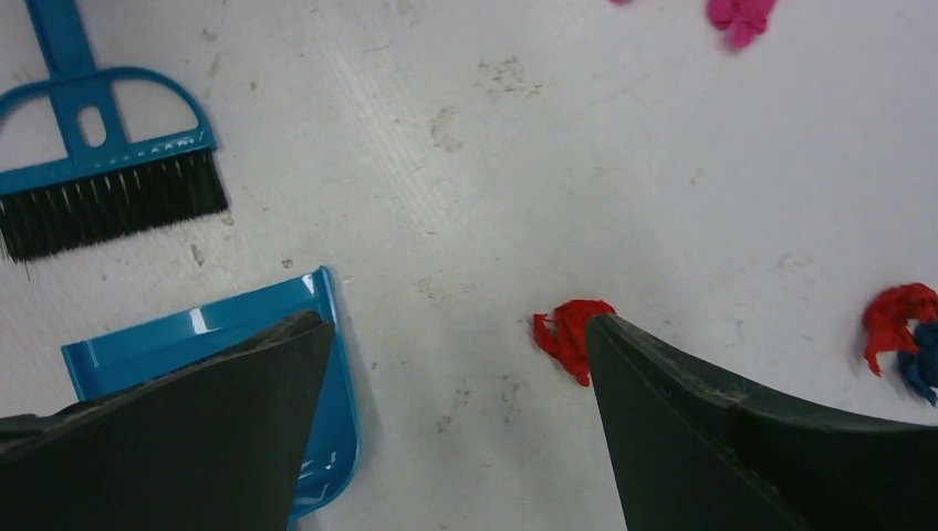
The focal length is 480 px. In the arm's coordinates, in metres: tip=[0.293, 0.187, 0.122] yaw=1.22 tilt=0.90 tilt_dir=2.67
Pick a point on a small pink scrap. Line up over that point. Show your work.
Small pink scrap: pixel (750, 27)
Where the gripper would land: (426, 301)
Error right in the picture ≈ 0.193 m
Error up in the picture ≈ 0.164 m
Picture right, in the arm's axes = (cos(yaw), sin(yaw)) = (cos(1.22), sin(1.22)) = (0.344, 0.939)
Picture up, in the arm's axes = (-sin(yaw), cos(yaw)) = (-0.939, 0.344)
Move = error right * picture right + error up * picture up = 0.193 * (0.344, 0.939) + 0.164 * (-0.939, 0.344) = (-0.088, 0.238) m
Target = tip + move = (0.293, 0.187) + (-0.088, 0.238) = (0.205, 0.425) m
Distance to move = sqrt((-0.088)^2 + 0.238^2) = 0.254 m
Lined up before moving (within 0.02 m)? 0.254 >= 0.02, so no
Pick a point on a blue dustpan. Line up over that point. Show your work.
Blue dustpan: pixel (115, 360)
Where the gripper would land: (426, 301)
Error right in the picture ≈ -0.155 m
Error up in the picture ≈ -0.029 m
Picture right, in the arm's axes = (cos(yaw), sin(yaw)) = (cos(1.22), sin(1.22)) = (0.344, 0.939)
Picture up, in the arm's axes = (-sin(yaw), cos(yaw)) = (-0.939, 0.344)
Move = error right * picture right + error up * picture up = -0.155 * (0.344, 0.939) + (-0.029) * (-0.939, 0.344) = (-0.026, -0.156) m
Target = tip + move = (0.293, 0.187) + (-0.026, -0.156) = (0.267, 0.031) m
Distance to move = sqrt((-0.026)^2 + (-0.156)^2) = 0.158 m
Lined up before moving (within 0.02 m)? 0.158 >= 0.02, so no
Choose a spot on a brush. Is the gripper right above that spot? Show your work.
Brush: pixel (125, 187)
Where the gripper would land: (426, 301)
Error right in the picture ≈ -0.152 m
Error up in the picture ≈ 0.057 m
Picture right, in the arm's axes = (cos(yaw), sin(yaw)) = (cos(1.22), sin(1.22)) = (0.344, 0.939)
Picture up, in the arm's axes = (-sin(yaw), cos(yaw)) = (-0.939, 0.344)
Move = error right * picture right + error up * picture up = -0.152 * (0.344, 0.939) + 0.057 * (-0.939, 0.344) = (-0.106, -0.123) m
Target = tip + move = (0.293, 0.187) + (-0.106, -0.123) = (0.187, 0.064) m
Distance to move = sqrt((-0.106)^2 + (-0.123)^2) = 0.162 m
Lined up (within 0.02 m)? 0.162 >= 0.02, so no
